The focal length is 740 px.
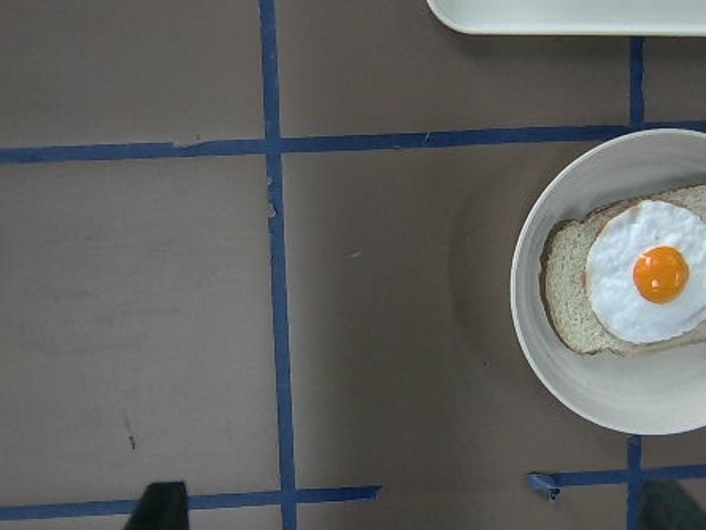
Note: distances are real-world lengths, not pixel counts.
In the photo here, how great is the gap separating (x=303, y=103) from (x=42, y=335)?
230 millimetres

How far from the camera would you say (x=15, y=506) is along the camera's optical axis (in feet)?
1.642

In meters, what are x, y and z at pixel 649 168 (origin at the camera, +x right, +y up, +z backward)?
(0.194, 0.063, -0.482)

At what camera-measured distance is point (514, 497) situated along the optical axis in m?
0.518

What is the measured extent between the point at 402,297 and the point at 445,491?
13.9 centimetres

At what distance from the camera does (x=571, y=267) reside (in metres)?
0.477

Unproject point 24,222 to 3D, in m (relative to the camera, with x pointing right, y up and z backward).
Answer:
(-0.212, 0.027, -0.474)

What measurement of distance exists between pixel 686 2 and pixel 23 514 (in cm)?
55.6

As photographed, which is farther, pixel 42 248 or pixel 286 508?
pixel 286 508

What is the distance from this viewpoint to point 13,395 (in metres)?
0.490

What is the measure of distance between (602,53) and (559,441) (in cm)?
26.4

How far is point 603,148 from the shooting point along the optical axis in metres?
0.459

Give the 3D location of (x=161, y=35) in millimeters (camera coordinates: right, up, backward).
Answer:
(-122, 146, -462)

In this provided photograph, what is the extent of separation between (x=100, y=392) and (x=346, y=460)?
171mm

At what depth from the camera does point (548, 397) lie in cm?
50.9

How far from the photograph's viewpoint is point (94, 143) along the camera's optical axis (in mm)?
469

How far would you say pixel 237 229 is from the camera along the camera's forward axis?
482 millimetres

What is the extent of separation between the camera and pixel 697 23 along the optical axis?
47.6 centimetres

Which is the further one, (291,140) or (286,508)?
(286,508)

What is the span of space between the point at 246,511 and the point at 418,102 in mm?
299
